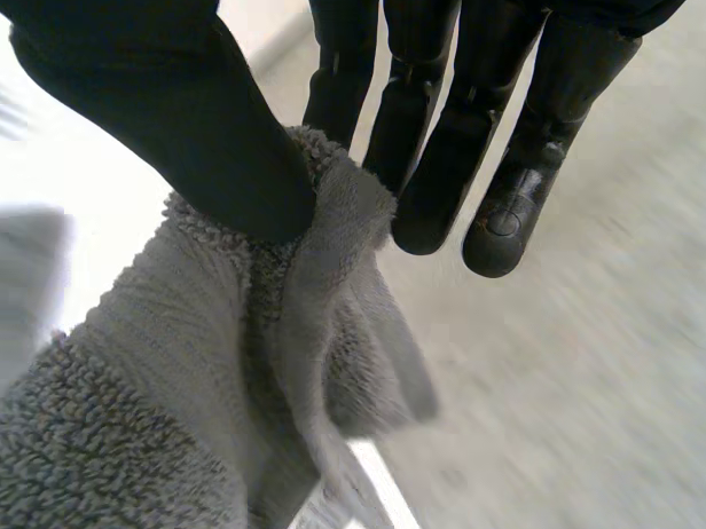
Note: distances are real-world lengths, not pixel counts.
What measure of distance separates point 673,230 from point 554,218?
0.434 ft

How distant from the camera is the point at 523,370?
22.15 inches

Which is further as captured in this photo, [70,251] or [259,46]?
[259,46]

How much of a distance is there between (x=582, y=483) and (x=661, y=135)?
0.43 meters

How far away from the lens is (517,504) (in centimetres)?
53.3

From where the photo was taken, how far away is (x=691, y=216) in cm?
52.6

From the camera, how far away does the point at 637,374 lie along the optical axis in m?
0.51

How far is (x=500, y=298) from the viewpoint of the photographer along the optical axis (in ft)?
1.95

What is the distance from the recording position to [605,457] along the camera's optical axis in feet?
1.67

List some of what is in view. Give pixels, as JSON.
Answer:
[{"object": "towel", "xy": [221, 373]}]

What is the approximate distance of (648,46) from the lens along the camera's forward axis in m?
0.59

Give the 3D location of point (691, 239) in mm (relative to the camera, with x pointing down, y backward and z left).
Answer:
(-29, -521, -395)

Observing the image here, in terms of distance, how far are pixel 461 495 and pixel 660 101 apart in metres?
0.56

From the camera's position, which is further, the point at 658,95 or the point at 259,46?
the point at 259,46

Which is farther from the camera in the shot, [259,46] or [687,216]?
[259,46]

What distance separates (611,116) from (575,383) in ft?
1.14

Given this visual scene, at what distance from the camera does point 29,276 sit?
1.349 ft

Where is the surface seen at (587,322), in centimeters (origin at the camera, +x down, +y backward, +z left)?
(7.0, -54.6, -28.5)
